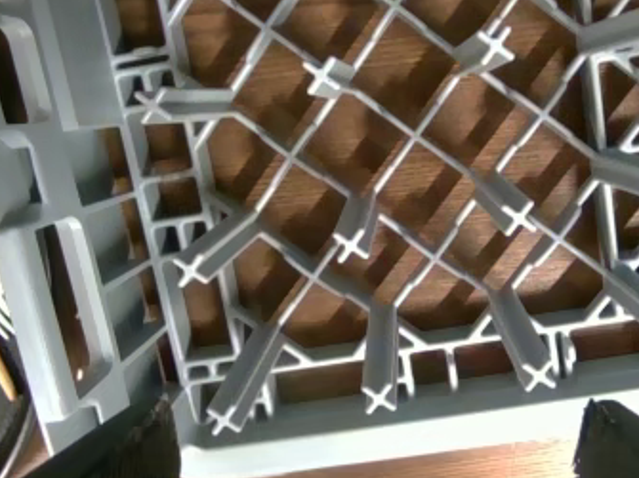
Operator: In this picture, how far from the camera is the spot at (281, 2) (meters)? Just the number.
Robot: 0.260
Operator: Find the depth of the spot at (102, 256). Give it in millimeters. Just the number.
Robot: 267
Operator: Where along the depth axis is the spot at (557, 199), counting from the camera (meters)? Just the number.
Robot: 0.279
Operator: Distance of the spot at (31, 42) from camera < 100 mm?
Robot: no
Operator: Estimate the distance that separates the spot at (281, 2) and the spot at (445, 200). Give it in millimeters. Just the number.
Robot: 115
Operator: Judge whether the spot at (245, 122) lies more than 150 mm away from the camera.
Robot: yes
